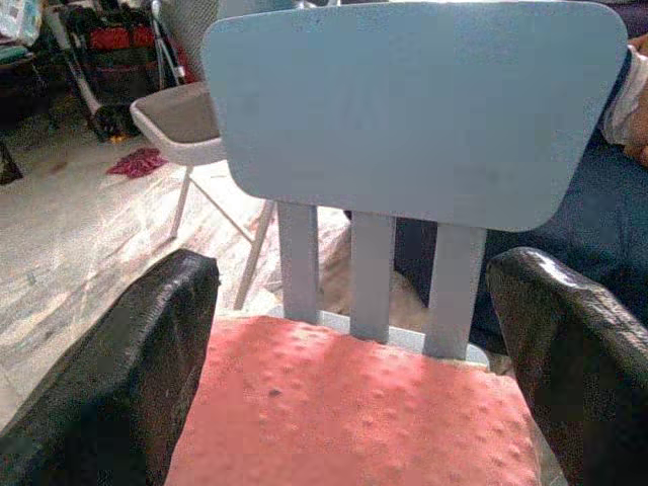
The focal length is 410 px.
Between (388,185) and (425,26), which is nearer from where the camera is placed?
(425,26)

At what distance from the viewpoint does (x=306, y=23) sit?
0.35 m

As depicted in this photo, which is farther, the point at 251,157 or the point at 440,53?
the point at 251,157

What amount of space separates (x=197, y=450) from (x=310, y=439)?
0.09 metres

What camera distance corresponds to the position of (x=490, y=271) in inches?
4.07

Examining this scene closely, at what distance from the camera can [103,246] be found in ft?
3.89

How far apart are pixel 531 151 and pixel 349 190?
163 mm

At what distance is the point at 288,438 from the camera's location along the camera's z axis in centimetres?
32.3

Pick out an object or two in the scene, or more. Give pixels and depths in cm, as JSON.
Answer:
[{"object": "pillow", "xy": [354, 406], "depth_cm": 34.1}]

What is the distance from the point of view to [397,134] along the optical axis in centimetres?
36.4

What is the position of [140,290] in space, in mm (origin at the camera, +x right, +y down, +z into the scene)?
(-34, 9, 76)

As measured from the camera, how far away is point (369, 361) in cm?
38.0

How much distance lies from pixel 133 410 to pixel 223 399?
31.9 cm

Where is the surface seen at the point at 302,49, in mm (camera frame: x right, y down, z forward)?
(-19, -171, 363)

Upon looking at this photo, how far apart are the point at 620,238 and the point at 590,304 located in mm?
724

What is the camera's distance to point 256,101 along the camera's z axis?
402 millimetres

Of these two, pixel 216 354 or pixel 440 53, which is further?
pixel 216 354

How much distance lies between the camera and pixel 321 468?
0.30 m
